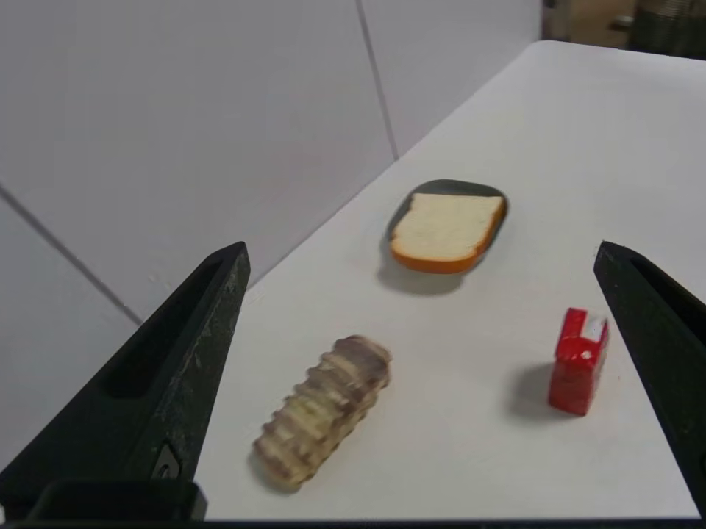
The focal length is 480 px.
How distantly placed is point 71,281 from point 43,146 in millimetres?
126

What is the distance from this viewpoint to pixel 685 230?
1.589 feet

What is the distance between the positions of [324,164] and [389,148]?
4.72 inches

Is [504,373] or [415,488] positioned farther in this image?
[504,373]

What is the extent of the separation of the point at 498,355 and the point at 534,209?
0.21m

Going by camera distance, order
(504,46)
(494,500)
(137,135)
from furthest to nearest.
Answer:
(504,46) > (137,135) > (494,500)

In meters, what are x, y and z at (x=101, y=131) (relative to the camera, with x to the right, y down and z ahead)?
(-0.214, -0.114, 0.419)

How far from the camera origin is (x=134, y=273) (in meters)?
0.49

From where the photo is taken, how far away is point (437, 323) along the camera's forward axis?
49.5 centimetres

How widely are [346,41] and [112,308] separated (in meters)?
0.39

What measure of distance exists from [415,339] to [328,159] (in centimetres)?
26.3

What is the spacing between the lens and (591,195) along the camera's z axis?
1.824ft

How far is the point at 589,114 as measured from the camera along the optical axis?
0.66 meters

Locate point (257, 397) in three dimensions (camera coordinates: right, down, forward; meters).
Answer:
(-0.098, 0.137, 0.496)

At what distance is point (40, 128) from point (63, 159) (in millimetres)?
29

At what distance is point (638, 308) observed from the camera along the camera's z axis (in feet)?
0.33

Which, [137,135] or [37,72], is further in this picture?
[137,135]

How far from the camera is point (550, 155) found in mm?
622

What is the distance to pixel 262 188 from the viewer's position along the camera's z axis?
0.56 metres

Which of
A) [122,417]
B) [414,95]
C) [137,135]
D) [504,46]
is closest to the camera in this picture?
[122,417]

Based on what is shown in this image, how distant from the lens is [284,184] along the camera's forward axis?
1.896 ft

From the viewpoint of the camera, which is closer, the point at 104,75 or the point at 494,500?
the point at 494,500

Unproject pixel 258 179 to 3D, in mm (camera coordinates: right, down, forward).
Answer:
(-106, -97, 550)
